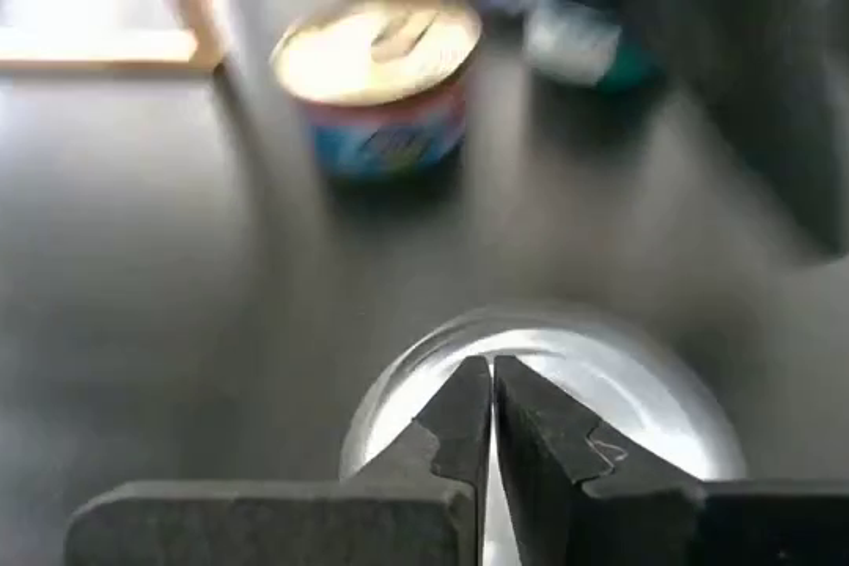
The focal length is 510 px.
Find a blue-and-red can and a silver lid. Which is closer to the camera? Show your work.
Blue-and-red can: at (371, 60), depth: about 21.7 cm
Silver lid: at (617, 371), depth: about 16.1 cm
Comparison: 16.1 < 21.7
Closer: silver lid
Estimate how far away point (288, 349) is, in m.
0.18
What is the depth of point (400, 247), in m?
0.21
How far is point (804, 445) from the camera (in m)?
0.15
